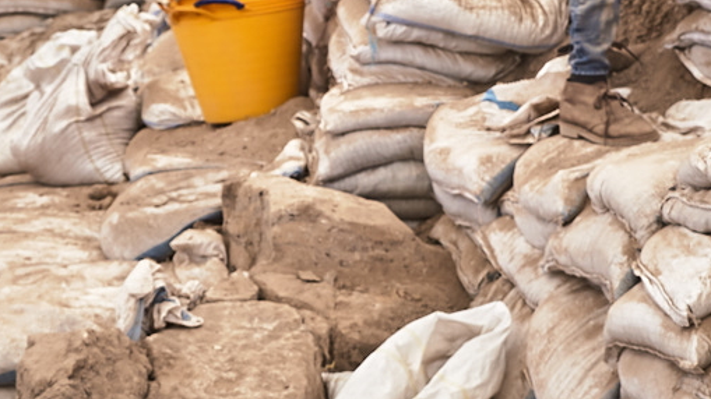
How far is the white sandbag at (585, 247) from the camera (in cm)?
273.2
